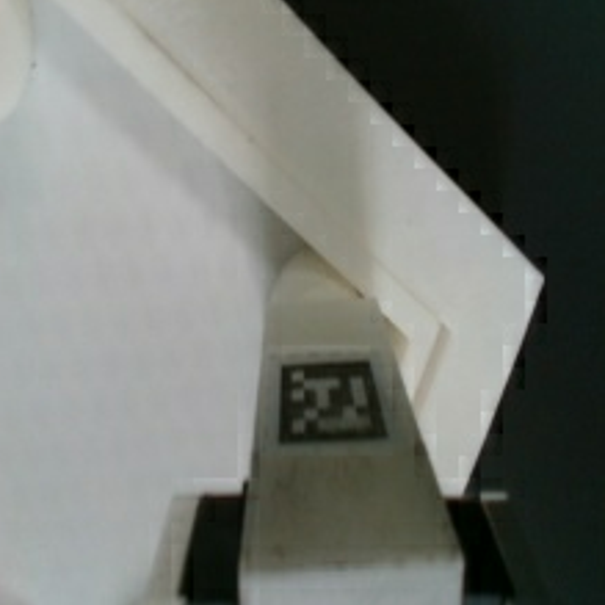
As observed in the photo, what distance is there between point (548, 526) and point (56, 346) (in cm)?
18.3

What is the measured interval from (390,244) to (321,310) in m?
0.026

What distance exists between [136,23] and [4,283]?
7.5 cm

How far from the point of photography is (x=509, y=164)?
14.4 centimetres

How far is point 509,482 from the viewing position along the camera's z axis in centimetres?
16.5

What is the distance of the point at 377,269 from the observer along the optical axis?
11.9 cm

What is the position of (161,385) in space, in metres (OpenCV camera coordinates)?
(-0.048, 0.016, 0.150)

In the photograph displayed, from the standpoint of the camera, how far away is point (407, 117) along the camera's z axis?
0.140 meters

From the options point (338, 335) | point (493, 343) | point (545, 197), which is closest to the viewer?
point (338, 335)

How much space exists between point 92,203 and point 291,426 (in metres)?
0.095

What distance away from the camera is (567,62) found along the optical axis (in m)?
0.139

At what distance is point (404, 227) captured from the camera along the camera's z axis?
0.118 metres

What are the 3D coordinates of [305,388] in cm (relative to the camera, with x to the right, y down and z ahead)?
(0.1, 0.9, 8.2)

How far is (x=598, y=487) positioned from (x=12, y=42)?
0.217 m

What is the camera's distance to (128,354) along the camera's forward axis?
148 mm

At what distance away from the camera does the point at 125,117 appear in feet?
0.440

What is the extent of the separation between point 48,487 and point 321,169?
0.383 ft

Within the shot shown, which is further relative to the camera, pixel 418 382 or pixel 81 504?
pixel 81 504

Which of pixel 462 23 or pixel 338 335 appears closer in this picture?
pixel 338 335

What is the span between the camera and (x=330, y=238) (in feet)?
0.384

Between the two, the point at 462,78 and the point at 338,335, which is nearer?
the point at 338,335

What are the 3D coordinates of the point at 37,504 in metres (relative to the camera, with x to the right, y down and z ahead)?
(-0.093, 0.040, 0.156)

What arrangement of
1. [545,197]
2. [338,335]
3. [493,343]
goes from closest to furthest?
1. [338,335]
2. [493,343]
3. [545,197]
